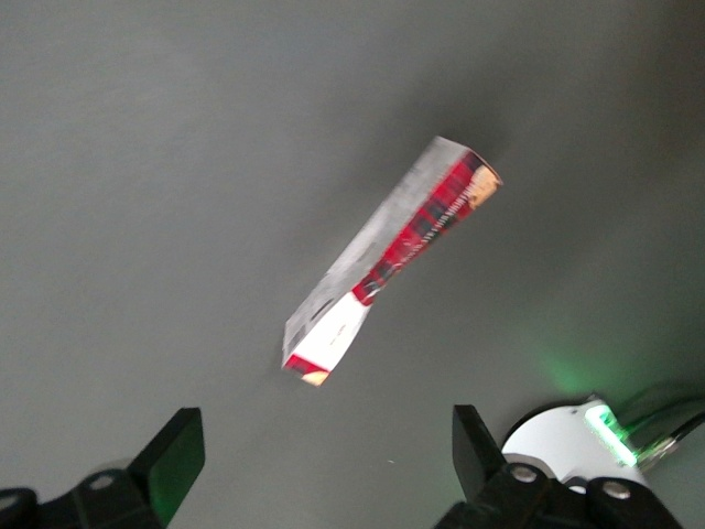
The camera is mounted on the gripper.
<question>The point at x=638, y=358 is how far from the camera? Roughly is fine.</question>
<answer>roughly 535 mm</answer>
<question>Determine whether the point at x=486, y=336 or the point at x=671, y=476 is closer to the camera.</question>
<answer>the point at x=486, y=336</answer>
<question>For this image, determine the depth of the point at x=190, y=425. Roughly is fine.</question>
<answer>roughly 136 mm</answer>
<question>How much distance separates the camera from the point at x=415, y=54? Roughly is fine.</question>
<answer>roughly 353 mm</answer>
